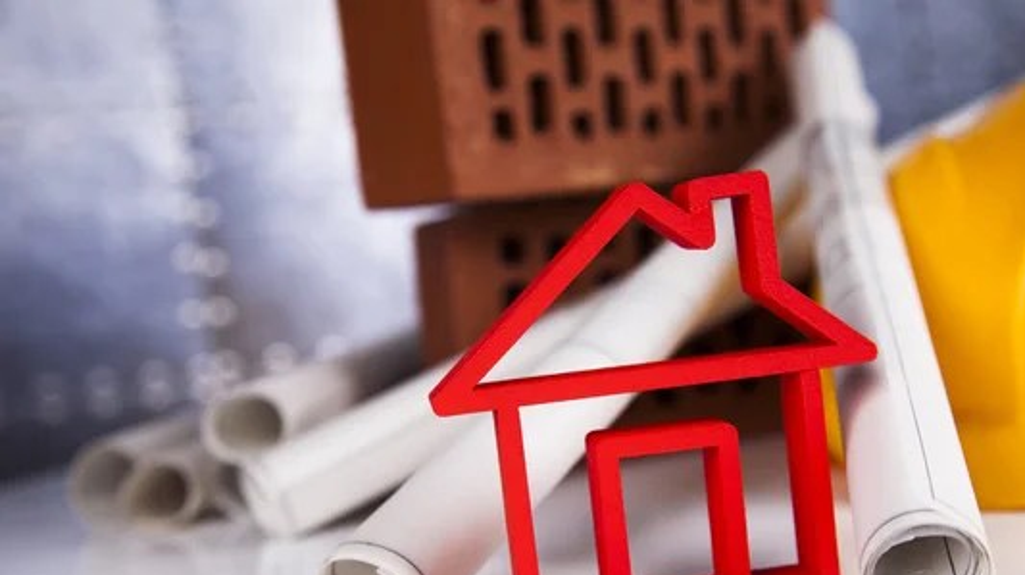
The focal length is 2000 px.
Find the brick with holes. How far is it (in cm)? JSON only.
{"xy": [514, 260], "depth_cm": 83.7}
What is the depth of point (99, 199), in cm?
100.8
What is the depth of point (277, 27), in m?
1.06
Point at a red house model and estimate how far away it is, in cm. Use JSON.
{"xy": [670, 437], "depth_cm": 55.0}
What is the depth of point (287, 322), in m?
1.08
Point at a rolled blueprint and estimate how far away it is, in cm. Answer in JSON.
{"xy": [904, 368], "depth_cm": 58.4}
